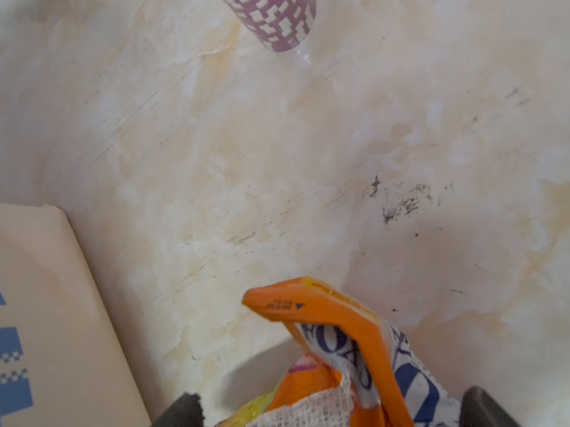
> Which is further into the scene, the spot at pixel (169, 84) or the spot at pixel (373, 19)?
The spot at pixel (169, 84).
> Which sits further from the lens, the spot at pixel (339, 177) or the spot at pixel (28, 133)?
The spot at pixel (28, 133).
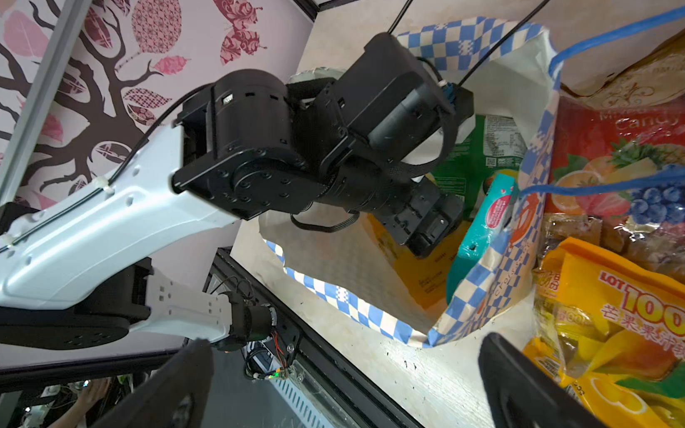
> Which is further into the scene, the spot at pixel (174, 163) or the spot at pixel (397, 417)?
The spot at pixel (397, 417).
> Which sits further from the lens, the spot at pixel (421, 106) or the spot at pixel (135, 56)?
The spot at pixel (135, 56).
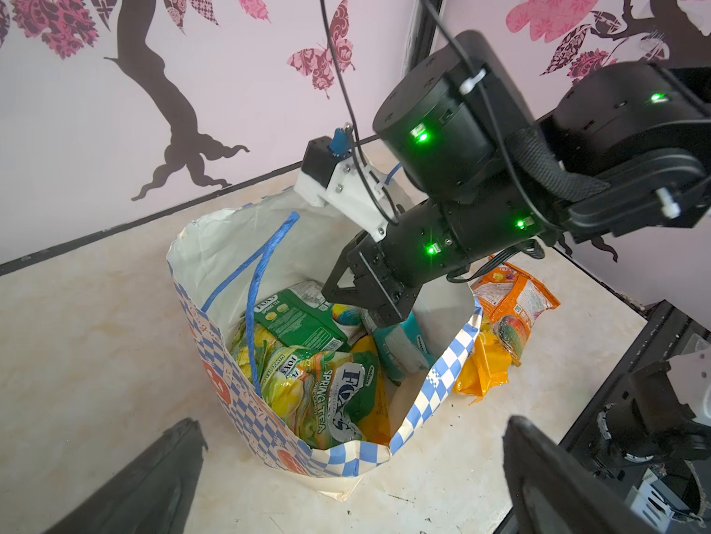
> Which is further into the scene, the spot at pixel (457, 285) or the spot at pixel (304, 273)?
The spot at pixel (304, 273).
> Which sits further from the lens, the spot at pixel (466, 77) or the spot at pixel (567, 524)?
The spot at pixel (466, 77).
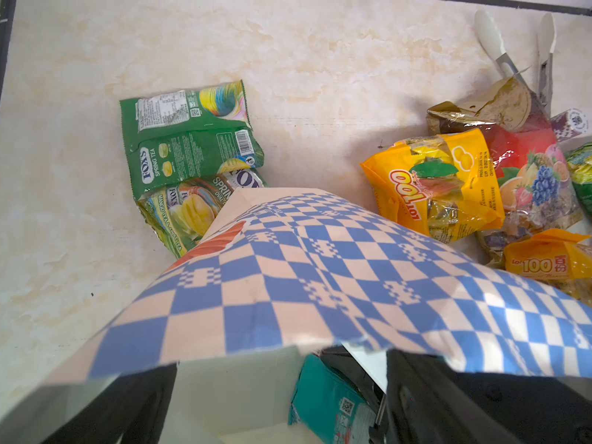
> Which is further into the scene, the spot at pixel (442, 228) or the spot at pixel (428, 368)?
The spot at pixel (442, 228).
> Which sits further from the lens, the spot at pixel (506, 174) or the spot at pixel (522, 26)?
The spot at pixel (522, 26).
